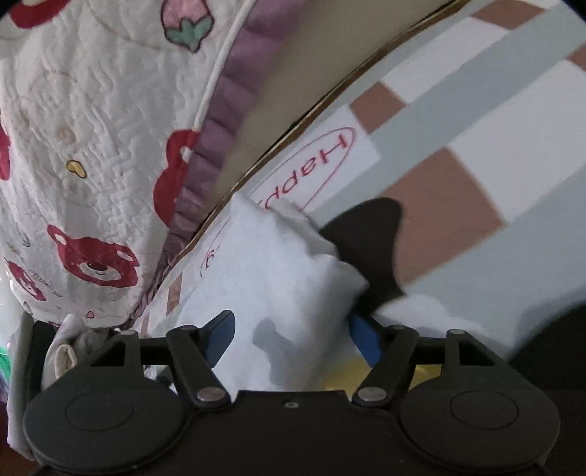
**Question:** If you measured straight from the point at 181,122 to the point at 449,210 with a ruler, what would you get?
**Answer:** 309 millimetres

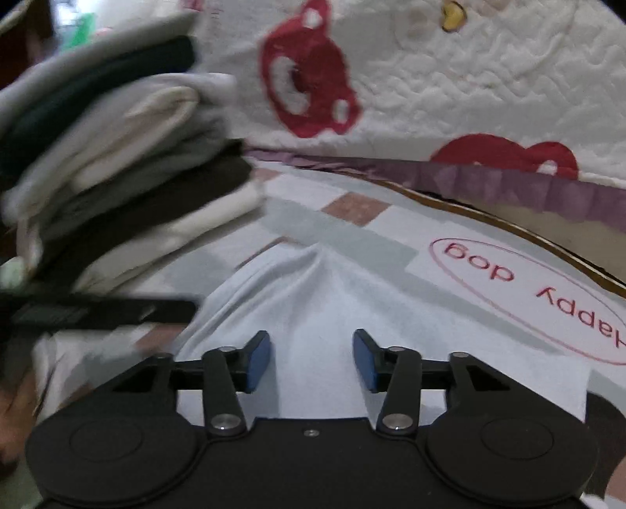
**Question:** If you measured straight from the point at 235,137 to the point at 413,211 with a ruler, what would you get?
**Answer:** 459 millimetres

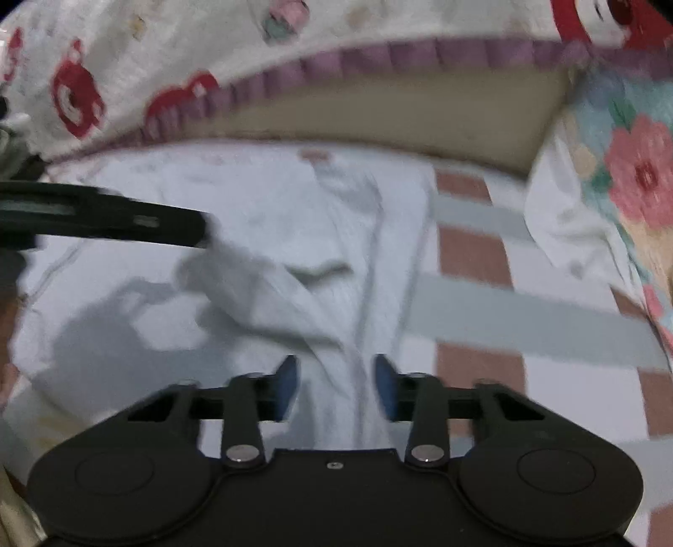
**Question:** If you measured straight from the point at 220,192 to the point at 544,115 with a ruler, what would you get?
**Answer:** 453 millimetres

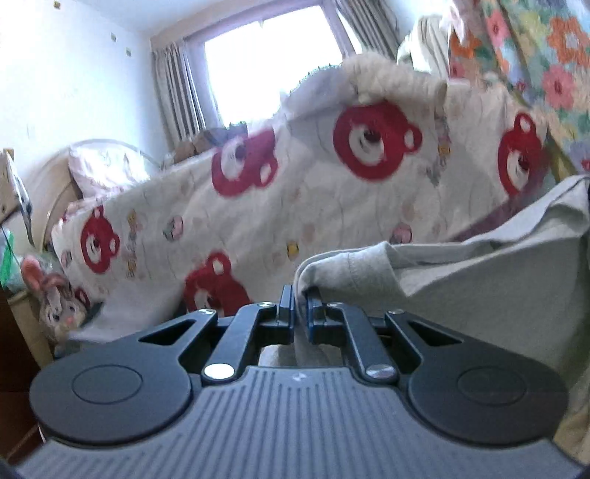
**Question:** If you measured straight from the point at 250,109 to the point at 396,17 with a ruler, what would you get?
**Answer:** 1707 millimetres

